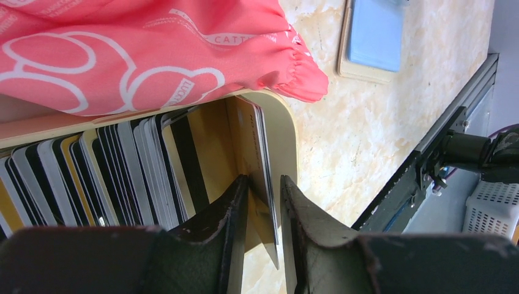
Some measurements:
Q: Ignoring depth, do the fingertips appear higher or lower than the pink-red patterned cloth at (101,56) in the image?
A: Lower
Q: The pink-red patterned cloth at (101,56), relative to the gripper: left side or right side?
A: Left
